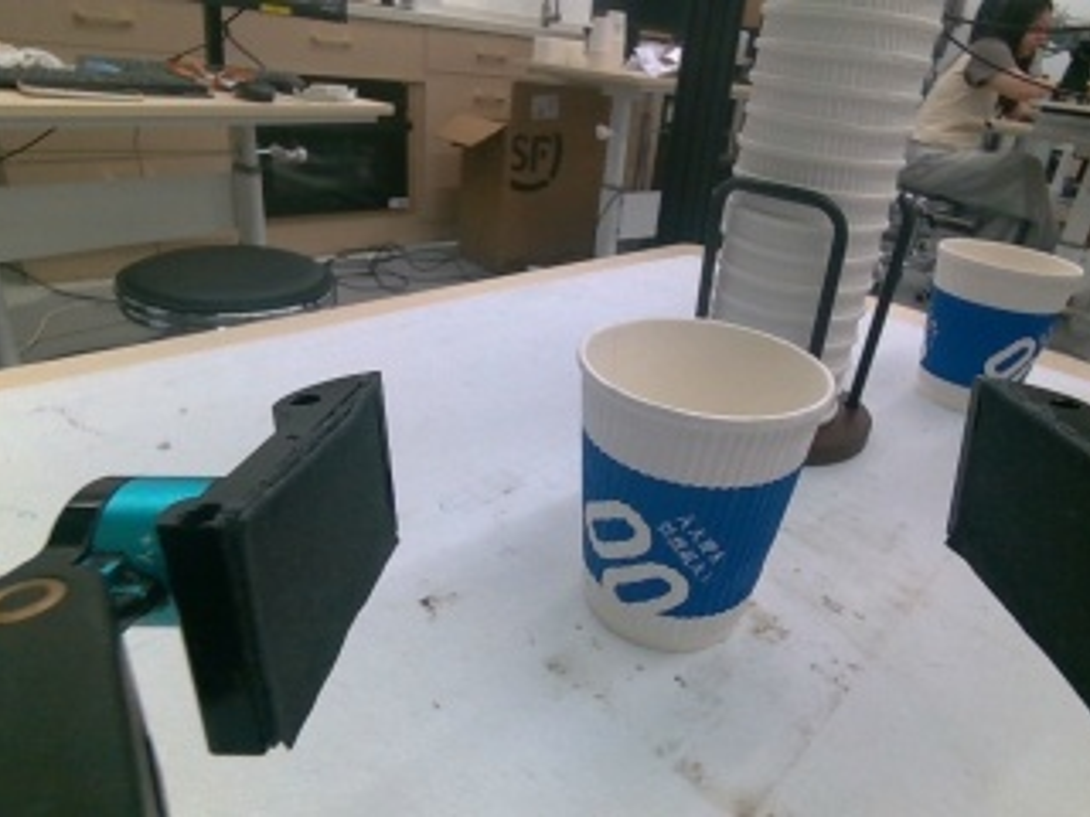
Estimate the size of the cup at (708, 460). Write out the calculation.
Real span ~ 10.8 cm
Edges: (708, 321), (708, 645)
Apparent span = 645 - 321 = 324 px
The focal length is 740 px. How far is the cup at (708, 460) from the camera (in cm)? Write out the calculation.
Distance from the camera = focal length * real span / apparent span = 740 * 10.8 / 324 = 24.7 cm
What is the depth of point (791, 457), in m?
0.214
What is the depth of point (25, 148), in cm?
179.6
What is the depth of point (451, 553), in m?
0.276
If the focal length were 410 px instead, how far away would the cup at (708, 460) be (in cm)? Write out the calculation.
Distance from the camera = focal length * real span / apparent span = 410 * 10.8 / 324 = 13.7 cm
